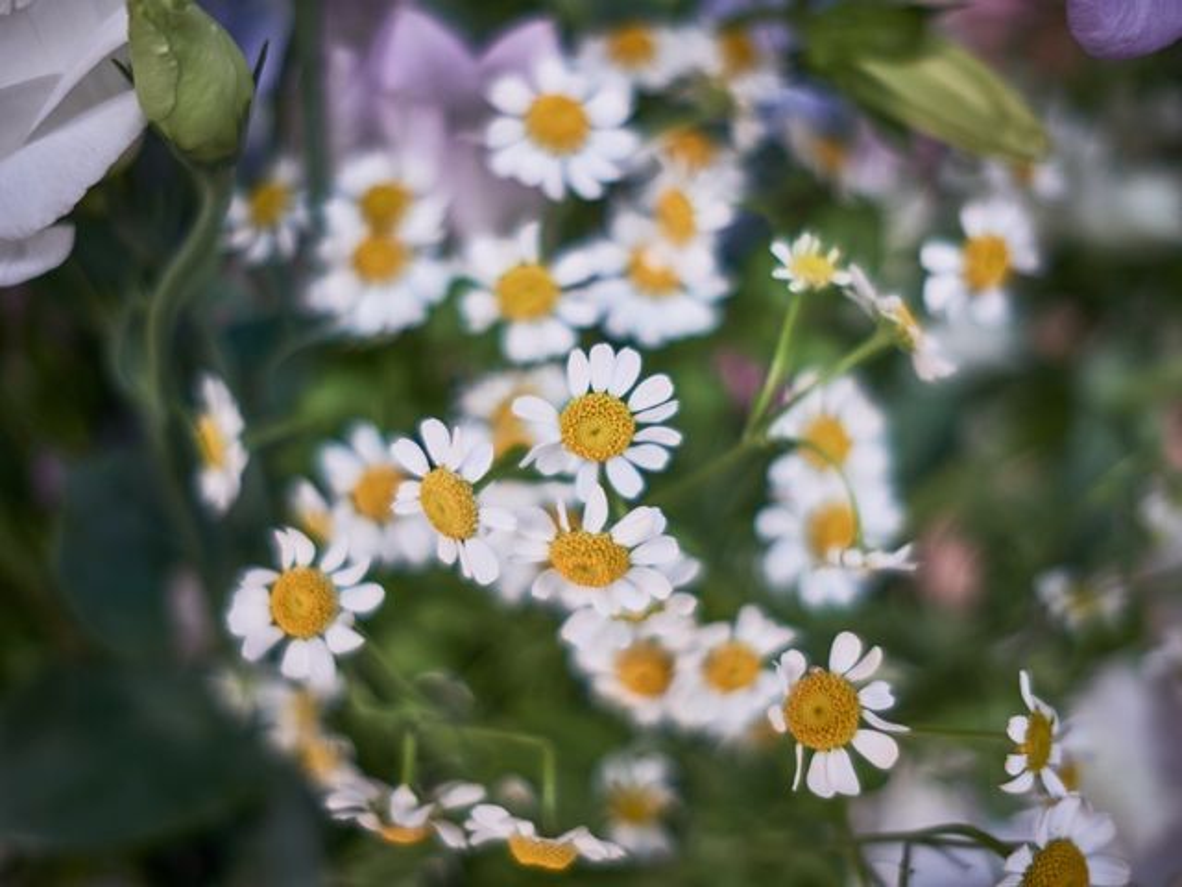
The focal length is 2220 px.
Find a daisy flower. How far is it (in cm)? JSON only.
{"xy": [603, 422], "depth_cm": 24.2}
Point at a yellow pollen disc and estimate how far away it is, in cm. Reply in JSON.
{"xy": [588, 558], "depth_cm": 24.2}
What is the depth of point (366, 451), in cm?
29.4
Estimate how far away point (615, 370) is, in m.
0.242
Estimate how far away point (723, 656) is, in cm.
27.9
